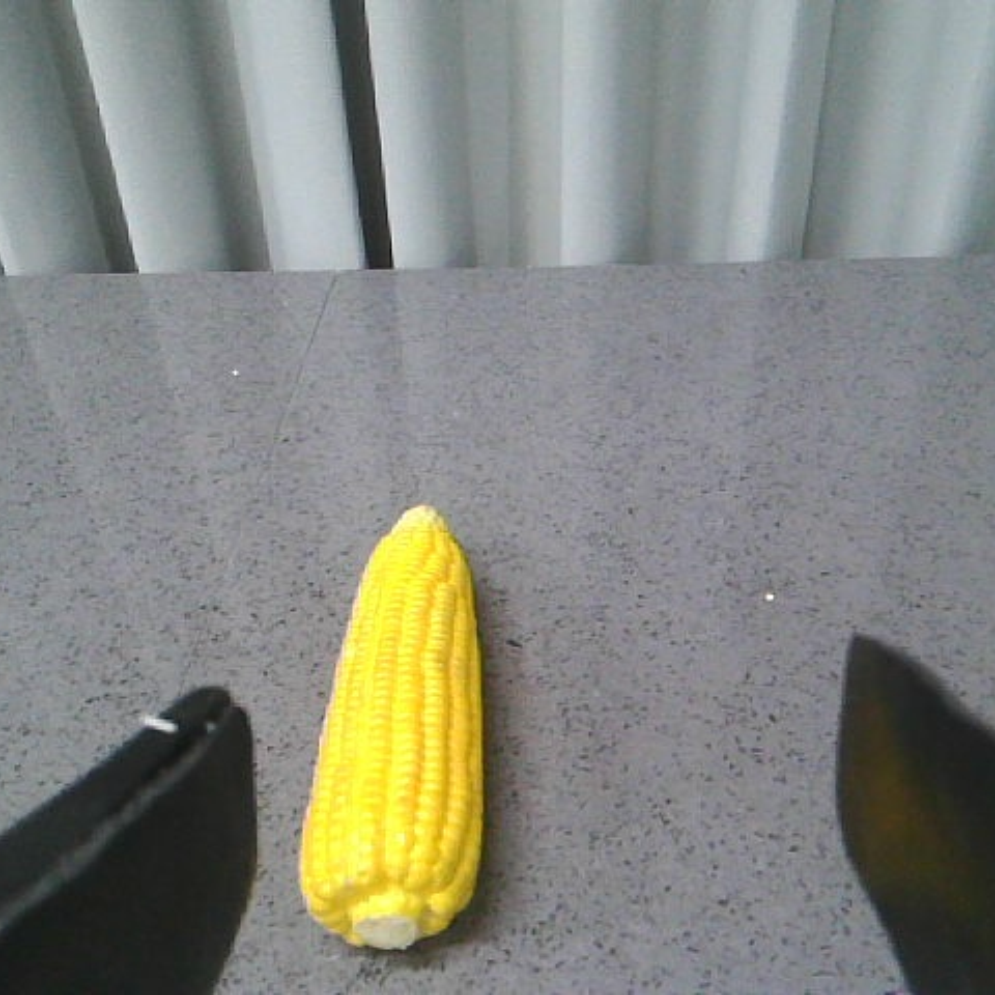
Question: Relative to the hand, does the corn located at (x=407, y=728) fall on the left or right?
Answer: That's left.

Question: The corn located at (x=407, y=728) — how far ahead of the fingertips along the approach axis, in inches?
Answer: About 6.2 inches, forward only.

